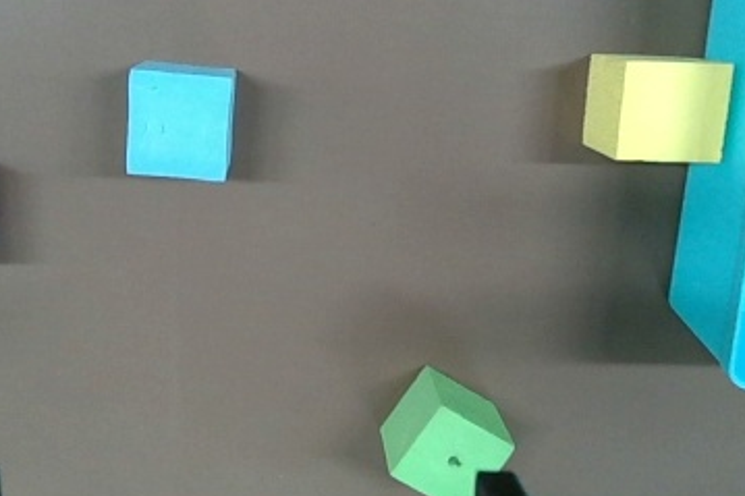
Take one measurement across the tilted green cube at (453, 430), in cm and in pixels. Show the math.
Real span ~ 7.8 cm
Edges: (414, 489), (477, 394)
Span in the image = sqrt((477 - 414)**2 + (489 - 394)**2) = 114 px
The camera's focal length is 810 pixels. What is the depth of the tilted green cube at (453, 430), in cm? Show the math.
Distance from the camera = focal length * real span / span in the image = 810 * 7.8 / 114 = 55.4 cm
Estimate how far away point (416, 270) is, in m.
0.554
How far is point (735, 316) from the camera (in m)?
0.461
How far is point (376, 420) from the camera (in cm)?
58.0
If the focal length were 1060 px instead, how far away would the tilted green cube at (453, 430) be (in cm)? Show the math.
Distance from the camera = focal length * real span / span in the image = 1060 * 7.8 / 114 = 72.5 cm
